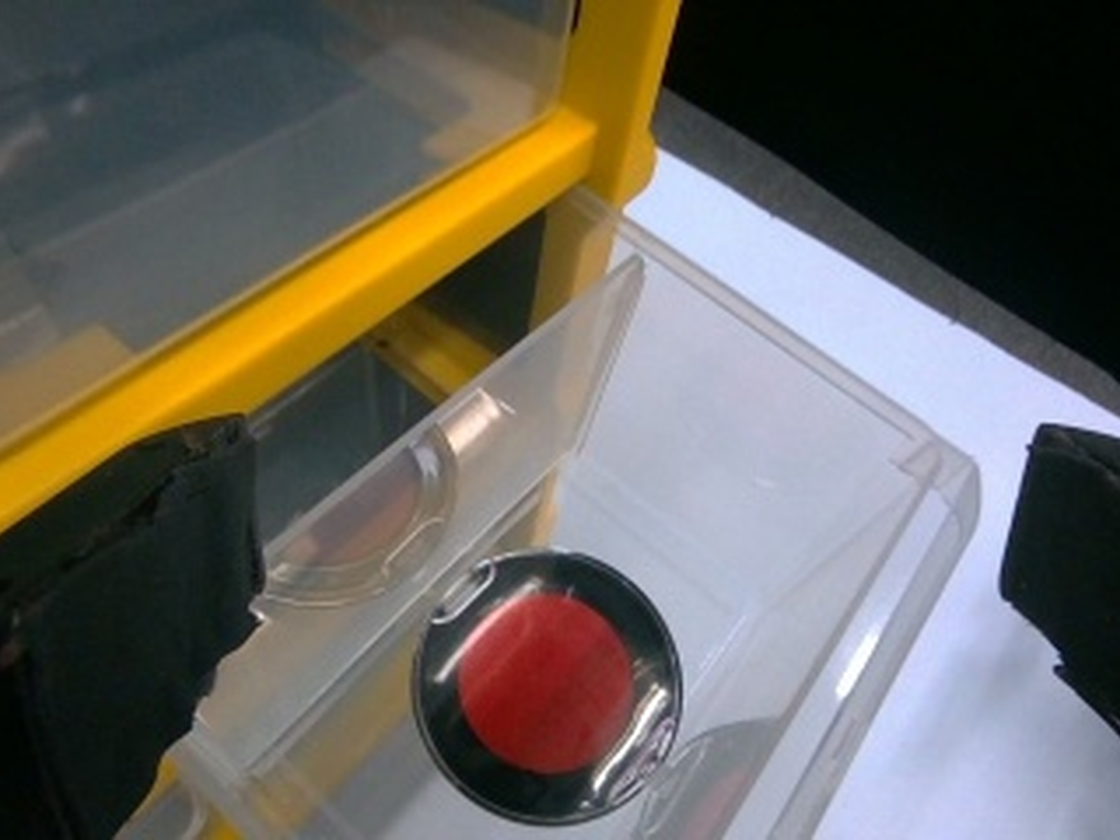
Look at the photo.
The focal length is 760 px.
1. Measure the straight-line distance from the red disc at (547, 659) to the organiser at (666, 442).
2.4 inches
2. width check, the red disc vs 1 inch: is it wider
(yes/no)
yes
